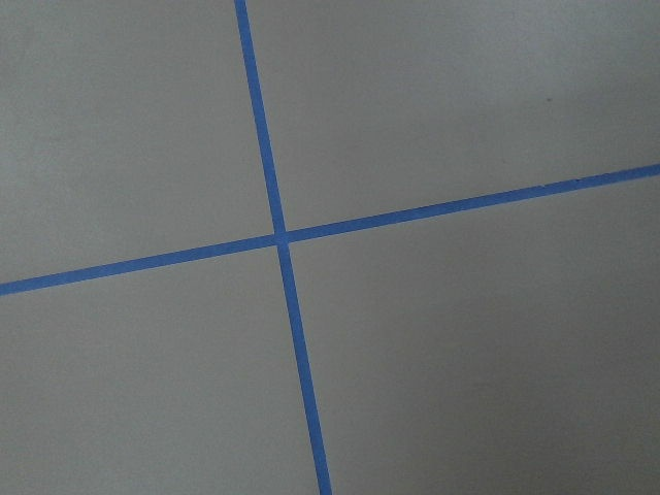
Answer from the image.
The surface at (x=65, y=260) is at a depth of 41.4 centimeters.
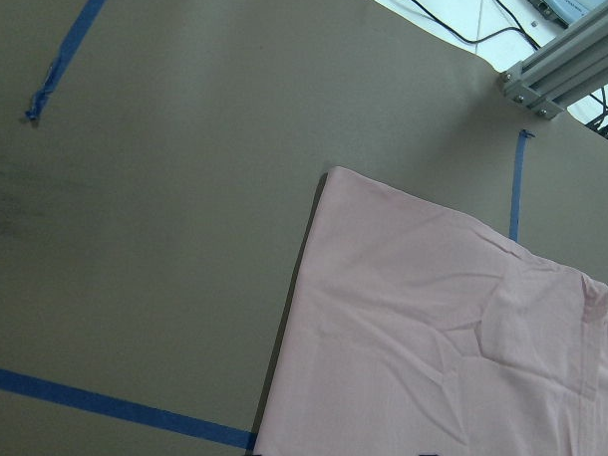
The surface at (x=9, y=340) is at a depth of 25.8 centimeters.
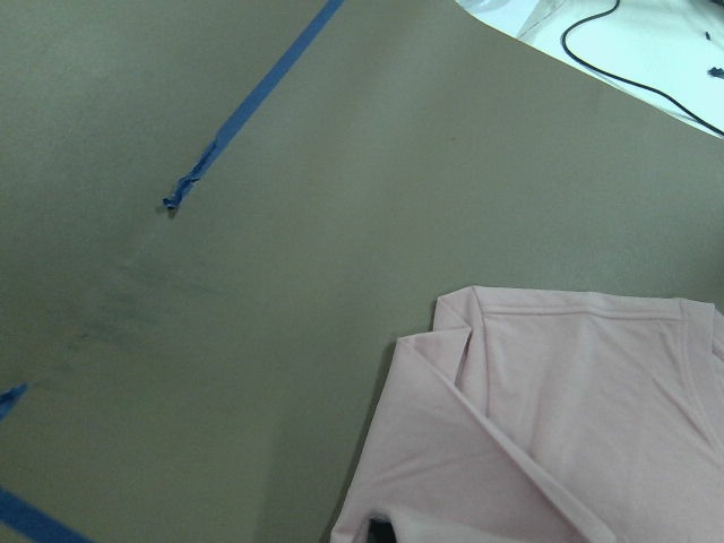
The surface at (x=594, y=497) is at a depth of 25.9 centimeters.
